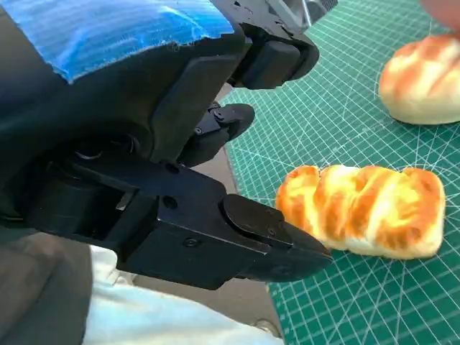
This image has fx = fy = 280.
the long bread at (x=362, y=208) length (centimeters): 10.3
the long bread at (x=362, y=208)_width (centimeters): 5.6
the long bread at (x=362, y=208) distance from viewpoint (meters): 0.169
